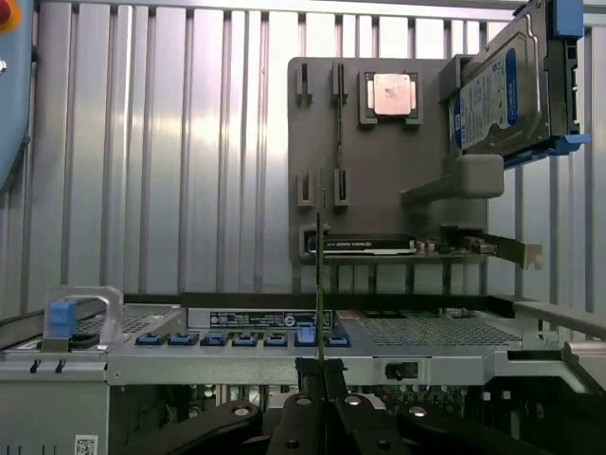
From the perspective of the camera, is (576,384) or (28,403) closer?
(28,403)

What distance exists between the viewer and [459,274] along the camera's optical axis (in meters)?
0.40

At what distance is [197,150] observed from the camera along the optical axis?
1.270 ft

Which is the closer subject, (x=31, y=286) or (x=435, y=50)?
(x=31, y=286)

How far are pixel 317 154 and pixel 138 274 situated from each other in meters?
0.22

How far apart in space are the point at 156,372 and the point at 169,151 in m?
0.24

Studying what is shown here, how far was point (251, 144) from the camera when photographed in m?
0.39

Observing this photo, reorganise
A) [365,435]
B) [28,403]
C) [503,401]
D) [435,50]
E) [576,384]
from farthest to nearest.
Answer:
[435,50] > [503,401] > [576,384] > [28,403] > [365,435]

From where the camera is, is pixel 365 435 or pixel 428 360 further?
pixel 428 360

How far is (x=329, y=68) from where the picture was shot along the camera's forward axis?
1.278ft

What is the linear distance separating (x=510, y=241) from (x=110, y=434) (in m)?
0.31

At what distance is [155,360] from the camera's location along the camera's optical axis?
0.705 ft

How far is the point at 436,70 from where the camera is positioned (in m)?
0.40

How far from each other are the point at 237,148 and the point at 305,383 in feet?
1.00

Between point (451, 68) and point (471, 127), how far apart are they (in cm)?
7.1

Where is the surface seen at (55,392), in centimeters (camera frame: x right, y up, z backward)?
(-14.5, -9.4, -21.6)

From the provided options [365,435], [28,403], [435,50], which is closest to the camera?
[365,435]

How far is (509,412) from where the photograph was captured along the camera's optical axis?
372 mm

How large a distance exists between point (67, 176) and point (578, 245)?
550 mm

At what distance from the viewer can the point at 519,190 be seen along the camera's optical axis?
1.325 feet

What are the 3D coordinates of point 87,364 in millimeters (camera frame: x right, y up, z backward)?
(-126, -78, -216)

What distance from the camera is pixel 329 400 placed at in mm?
113

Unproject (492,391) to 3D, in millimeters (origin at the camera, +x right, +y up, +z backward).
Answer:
(187, -156, -361)
